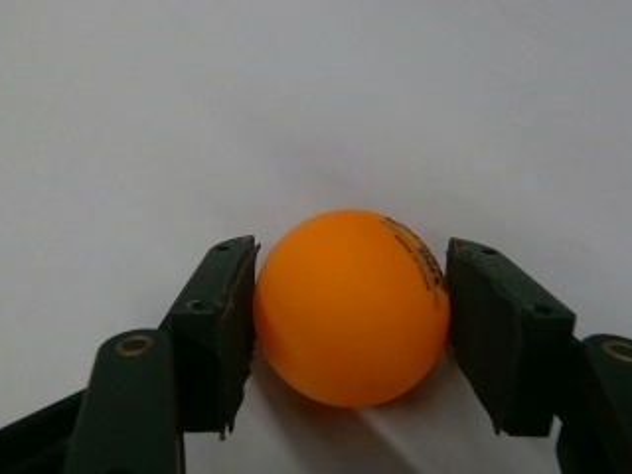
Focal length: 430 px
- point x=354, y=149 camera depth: 13 cm
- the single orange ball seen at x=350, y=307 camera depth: 7 cm
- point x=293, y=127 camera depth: 14 cm
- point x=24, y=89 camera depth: 15 cm
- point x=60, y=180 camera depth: 13 cm
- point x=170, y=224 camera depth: 12 cm
